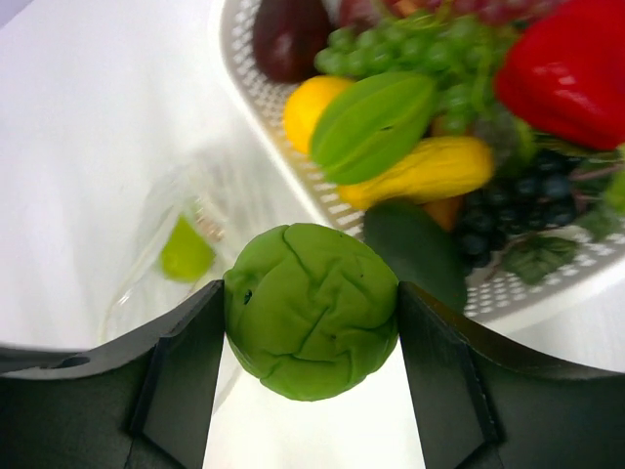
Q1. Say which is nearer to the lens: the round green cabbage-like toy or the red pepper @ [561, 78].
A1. the round green cabbage-like toy

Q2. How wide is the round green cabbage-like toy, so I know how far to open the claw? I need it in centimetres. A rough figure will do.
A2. 6 centimetres

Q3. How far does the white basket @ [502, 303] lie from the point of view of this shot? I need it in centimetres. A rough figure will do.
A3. 27 centimetres

